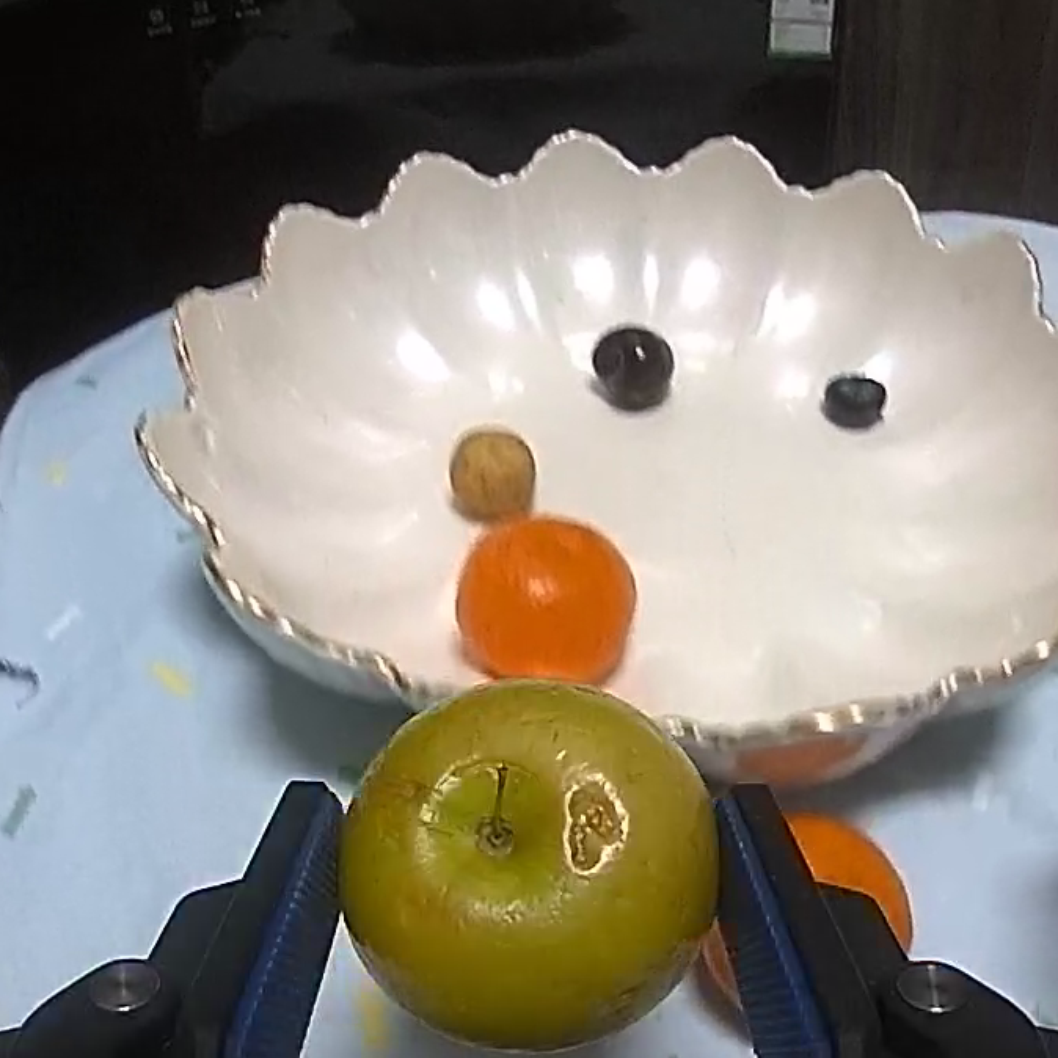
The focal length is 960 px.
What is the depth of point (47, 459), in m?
0.327
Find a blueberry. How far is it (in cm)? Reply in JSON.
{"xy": [854, 402], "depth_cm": 30.9}
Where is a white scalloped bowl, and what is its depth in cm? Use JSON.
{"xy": [837, 586], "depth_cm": 26.3}
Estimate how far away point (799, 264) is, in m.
0.345
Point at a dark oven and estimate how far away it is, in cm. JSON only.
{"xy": [165, 40], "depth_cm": 47.8}
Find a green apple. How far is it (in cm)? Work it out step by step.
Pixel: (532, 862)
Edge pixels: (341, 864), (716, 864)
Span in pixels = 716 - 341 = 375 px
Actual span ≈ 4.2 cm
Depth = focal length * actual span / span in pixels = 960 * 4.2 / 375 = 10.8 cm
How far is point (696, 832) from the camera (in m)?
0.105
